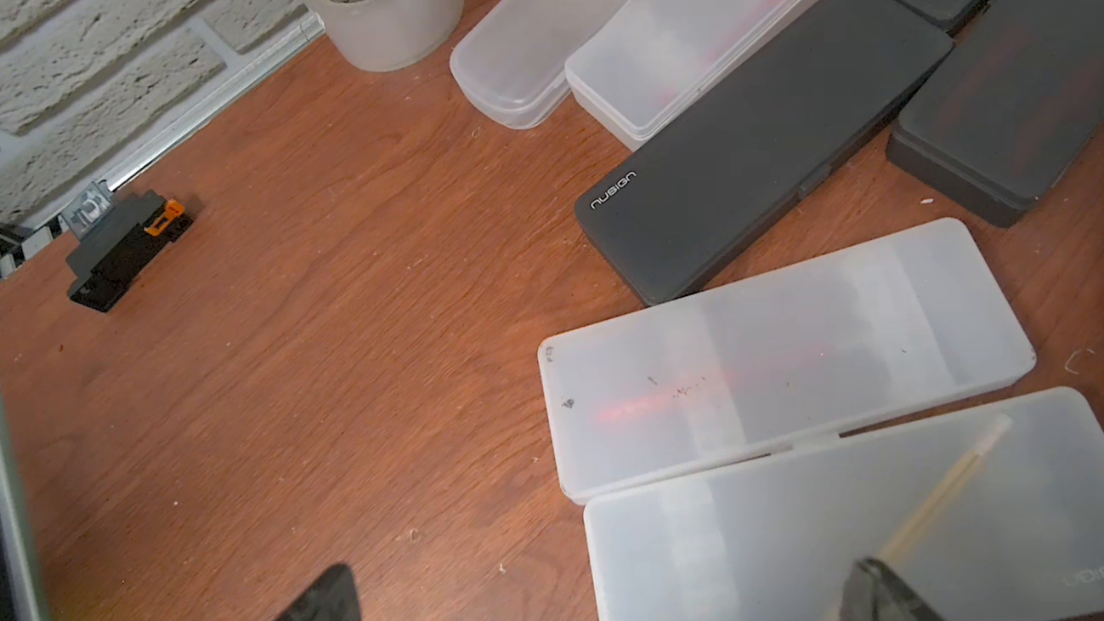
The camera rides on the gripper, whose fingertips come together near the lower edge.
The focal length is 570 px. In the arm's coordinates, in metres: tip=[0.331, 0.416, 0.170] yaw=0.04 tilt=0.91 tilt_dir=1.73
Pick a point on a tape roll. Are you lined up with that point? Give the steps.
Tape roll: at (393, 26)
Where the gripper would land if lowered vertically: (667, 574)
Error right in the image ≈ -0.163 m
Error up in the image ≈ 0.291 m
Image right, in the arm's axes = (cos(yaw), sin(yaw)) = (cos(0.04), sin(0.04)) = (0.999, 0.040)
Image up, in the arm's axes = (-sin(yaw), cos(yaw)) = (-0.040, 0.999)
Move = error right · image right + error up · image up = -0.163 · (0.999, 0.040) + 0.291 · (-0.040, 0.999) = (-0.174, 0.284) m
Goal = tip + move = (0.331, 0.416) + (-0.174, 0.284) = (0.157, 0.700) m
Length of the move = √((-0.174)² + 0.284²) = 0.333 m
Lined up (within 0.02 m)? 0.333 ≥ 0.02, so no
